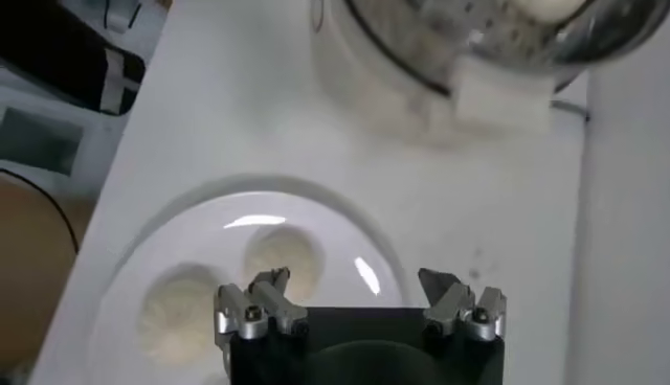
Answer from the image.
**What's the depth to the spot at 307,222? (Unit: inches) Just the number.**
15.2

**Determine whether the spot at 369,239 or the spot at 446,87 is closer to the camera.**
spot at 446,87

**Need the farther of the spot at 590,63 and the spot at 299,232 from the camera.**
spot at 299,232

**Estimate how far the spot at 446,87 lies from the spot at 307,222 in the physical scene. (Unit: inches) Just the number.**
7.8

**Could you tell me how far apart the spot at 369,239 and the spot at 590,63 really are? (Unit: inches) Just the number.**
10.0

**What's the distance to the spot at 513,273 from the camera position? (Unit: inches) Just the number.**
17.3

**How far away does the spot at 314,39 sit from the point where this was shot? (Unit: inches) Just the number.**
17.1

